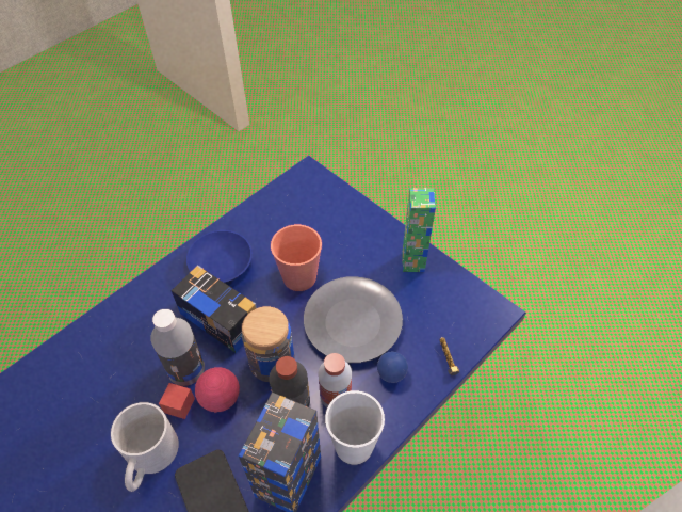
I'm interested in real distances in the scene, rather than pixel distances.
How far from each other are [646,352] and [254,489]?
156.8 centimetres

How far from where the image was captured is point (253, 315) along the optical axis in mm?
952

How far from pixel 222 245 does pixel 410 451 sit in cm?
97.1

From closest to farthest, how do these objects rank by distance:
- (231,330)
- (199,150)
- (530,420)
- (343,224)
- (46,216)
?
(231,330)
(343,224)
(530,420)
(46,216)
(199,150)

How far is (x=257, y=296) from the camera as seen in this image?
1.115 metres

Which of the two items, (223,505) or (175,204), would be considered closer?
(223,505)

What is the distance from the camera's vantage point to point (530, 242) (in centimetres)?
227.1

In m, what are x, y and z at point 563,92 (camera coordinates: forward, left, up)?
(2.748, -0.954, 0.703)

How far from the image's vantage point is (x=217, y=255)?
116.2 centimetres

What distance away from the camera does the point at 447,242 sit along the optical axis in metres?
2.273

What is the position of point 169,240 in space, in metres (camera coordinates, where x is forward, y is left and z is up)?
(2.287, 0.611, 0.055)

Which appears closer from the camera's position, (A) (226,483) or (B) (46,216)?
(A) (226,483)

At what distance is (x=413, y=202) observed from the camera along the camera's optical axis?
1007mm

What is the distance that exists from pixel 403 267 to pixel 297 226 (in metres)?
0.202

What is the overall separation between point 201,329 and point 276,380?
221 mm

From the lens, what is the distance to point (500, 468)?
5.907 feet

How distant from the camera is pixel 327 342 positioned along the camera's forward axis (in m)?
1.047
